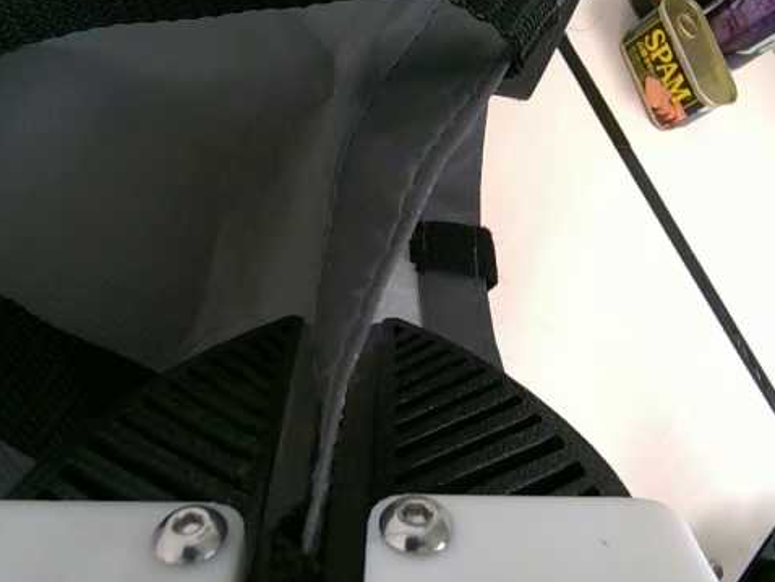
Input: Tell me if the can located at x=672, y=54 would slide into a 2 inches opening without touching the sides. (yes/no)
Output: no
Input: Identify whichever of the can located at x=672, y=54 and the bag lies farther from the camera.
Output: can
